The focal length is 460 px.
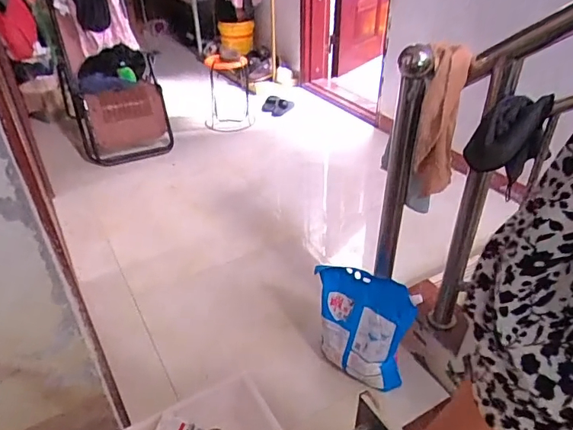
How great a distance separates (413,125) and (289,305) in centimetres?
79.4

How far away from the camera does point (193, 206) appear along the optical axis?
2.264 meters

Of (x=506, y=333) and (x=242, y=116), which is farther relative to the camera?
(x=242, y=116)

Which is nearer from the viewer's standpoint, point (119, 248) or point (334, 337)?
point (334, 337)

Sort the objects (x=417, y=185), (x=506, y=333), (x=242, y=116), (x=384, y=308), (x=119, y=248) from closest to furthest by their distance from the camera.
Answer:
(x=506, y=333), (x=417, y=185), (x=384, y=308), (x=119, y=248), (x=242, y=116)

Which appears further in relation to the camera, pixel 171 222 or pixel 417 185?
pixel 171 222

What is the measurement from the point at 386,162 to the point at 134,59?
1.790m

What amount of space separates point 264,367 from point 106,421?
90.0 centimetres

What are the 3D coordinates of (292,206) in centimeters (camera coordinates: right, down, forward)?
(3.6, -4.5, 254.5)

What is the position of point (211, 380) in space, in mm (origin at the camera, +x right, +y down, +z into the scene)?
(-240, 527, 1460)

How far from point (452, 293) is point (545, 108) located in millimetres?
597

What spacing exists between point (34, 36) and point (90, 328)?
223.3cm

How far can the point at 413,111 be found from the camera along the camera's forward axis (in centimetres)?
111.4

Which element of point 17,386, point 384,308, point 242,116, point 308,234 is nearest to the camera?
point 17,386

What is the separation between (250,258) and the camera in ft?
6.892

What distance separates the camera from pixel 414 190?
3.789 feet

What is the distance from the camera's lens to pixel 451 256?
1.286 meters

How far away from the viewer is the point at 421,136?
3.548ft

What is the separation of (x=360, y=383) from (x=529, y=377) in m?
1.258

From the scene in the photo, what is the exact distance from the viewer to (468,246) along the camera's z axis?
1.265 metres

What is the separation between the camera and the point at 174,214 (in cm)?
217.9

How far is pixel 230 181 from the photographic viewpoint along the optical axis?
2433 millimetres

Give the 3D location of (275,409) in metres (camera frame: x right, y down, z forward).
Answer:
(-0.034, 0.600, 1.409)
